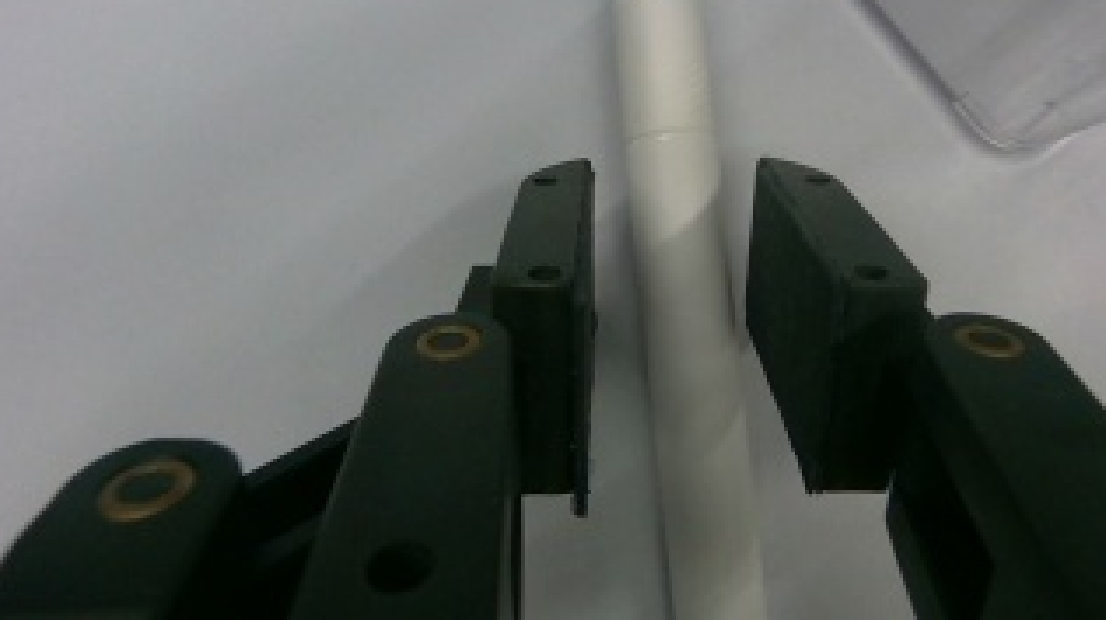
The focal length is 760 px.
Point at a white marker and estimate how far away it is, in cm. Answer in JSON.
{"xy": [684, 366], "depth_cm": 9.5}
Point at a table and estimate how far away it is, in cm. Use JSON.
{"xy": [141, 103], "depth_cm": 12.0}
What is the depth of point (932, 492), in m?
0.06
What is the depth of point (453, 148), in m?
0.12
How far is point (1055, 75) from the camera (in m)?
0.12
